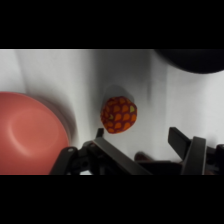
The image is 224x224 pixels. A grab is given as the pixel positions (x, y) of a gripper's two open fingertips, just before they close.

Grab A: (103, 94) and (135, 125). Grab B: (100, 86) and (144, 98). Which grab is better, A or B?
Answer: A

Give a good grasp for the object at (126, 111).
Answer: [[95, 120], [140, 104]]

